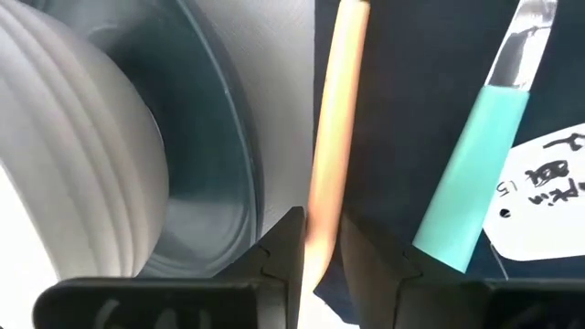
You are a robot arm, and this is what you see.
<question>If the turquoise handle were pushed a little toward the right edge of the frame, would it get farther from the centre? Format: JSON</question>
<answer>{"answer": "yes"}</answer>
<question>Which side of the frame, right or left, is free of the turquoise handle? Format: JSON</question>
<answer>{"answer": "left"}</answer>
